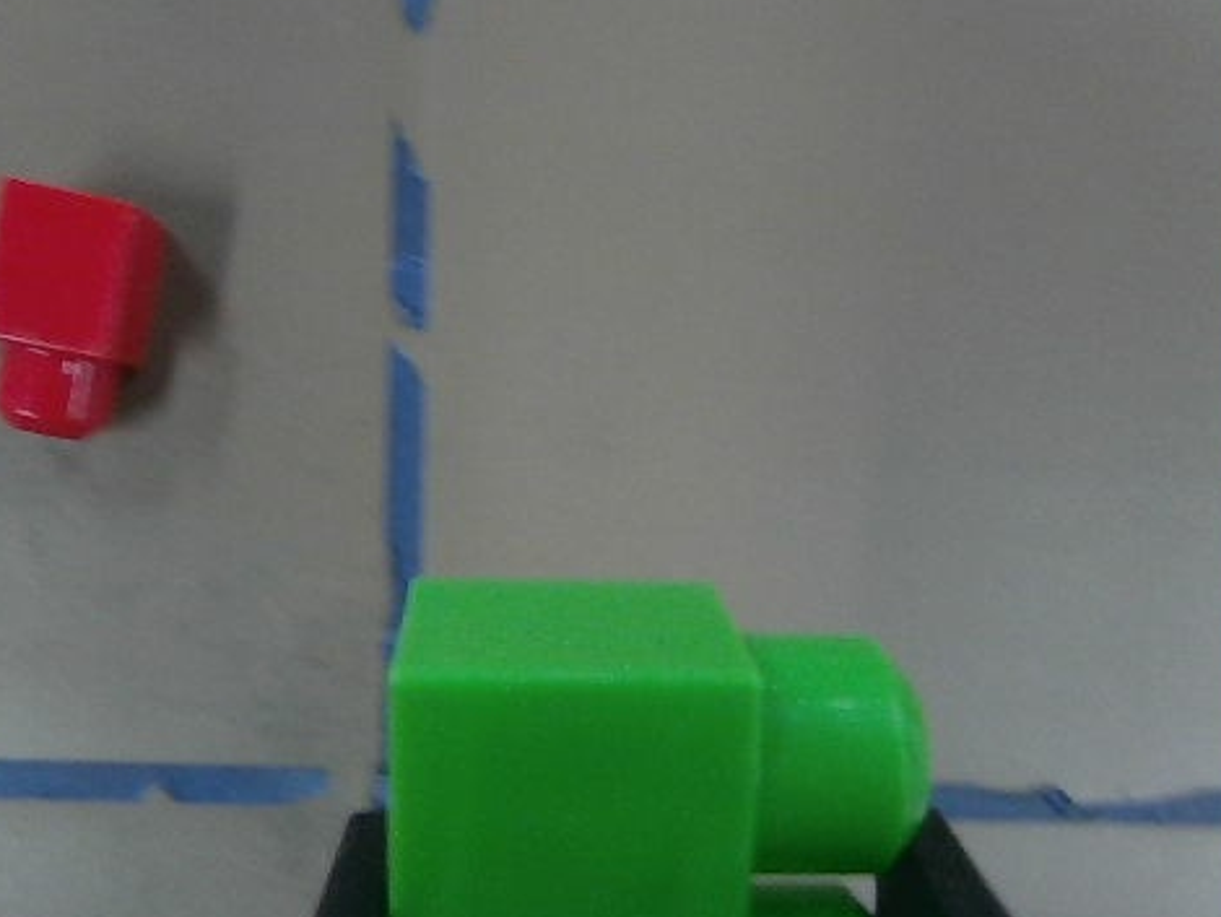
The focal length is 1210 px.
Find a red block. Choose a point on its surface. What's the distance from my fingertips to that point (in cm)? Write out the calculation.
Where the fingertips would meet: pixel (642, 871), depth ≈ 16.0 cm
Red block: pixel (71, 281), depth ≈ 27.6 cm
Forward = object depth - fingertip depth = 27.6 - 16.0 = 11.6 cm
Right of the fingertips ≈ -12.2 cm
Down from the fingertips ≈ -9.3 cm
Distance = √(forward² + right² + down²) = √(11.6² + (-12.2)² + (-9.3)²) = 19.2 cm
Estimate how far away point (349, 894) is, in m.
0.132
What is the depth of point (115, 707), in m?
0.308
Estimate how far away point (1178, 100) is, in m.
0.330
